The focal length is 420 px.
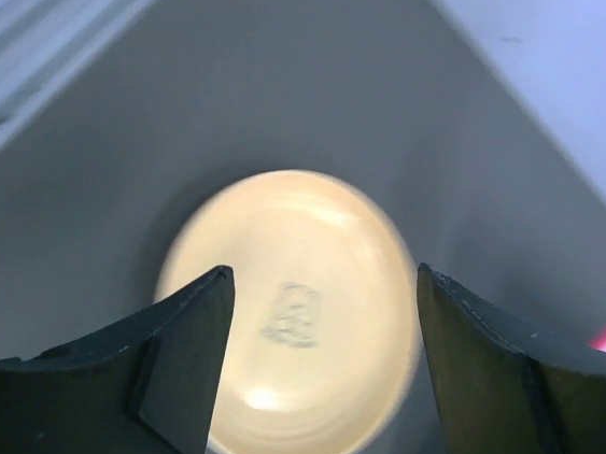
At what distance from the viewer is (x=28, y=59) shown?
25.8cm

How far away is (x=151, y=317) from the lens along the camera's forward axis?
98 mm

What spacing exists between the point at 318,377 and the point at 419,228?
0.171 metres

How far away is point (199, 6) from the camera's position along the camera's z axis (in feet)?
1.042

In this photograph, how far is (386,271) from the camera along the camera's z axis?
1.105 ft

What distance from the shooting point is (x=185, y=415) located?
10.2 centimetres

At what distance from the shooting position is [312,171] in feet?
1.119

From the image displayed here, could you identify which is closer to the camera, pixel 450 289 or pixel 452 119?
pixel 450 289

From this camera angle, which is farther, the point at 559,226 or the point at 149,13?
the point at 559,226

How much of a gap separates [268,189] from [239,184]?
24mm

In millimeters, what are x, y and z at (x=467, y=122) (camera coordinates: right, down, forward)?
(184, -117, 459)

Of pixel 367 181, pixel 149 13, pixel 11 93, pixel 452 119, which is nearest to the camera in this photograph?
pixel 11 93

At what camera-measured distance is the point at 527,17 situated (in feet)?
1.447

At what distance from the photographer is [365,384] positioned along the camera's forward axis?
0.310 metres

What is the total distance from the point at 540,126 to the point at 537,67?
0.089 meters

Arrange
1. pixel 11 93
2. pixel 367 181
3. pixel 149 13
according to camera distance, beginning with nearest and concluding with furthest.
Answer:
pixel 11 93 < pixel 149 13 < pixel 367 181

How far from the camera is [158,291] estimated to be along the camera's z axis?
26.8 cm

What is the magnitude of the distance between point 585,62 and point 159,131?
46.2 cm

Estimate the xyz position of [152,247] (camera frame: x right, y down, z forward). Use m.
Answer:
(-0.095, 0.013, 0.270)

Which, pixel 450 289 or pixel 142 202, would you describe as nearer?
pixel 450 289

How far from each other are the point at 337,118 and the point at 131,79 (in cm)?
16.6

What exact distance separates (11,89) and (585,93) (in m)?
0.565

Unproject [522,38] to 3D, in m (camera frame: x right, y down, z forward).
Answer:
(0.251, -0.216, 0.462)
